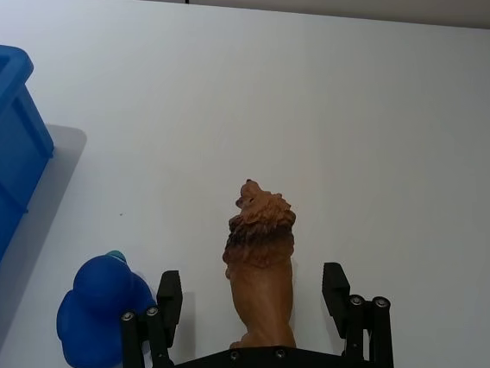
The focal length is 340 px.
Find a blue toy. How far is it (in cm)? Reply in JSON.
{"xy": [106, 290], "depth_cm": 14.4}
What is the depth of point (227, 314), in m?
0.191
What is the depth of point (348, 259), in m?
0.216
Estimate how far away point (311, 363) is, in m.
0.109
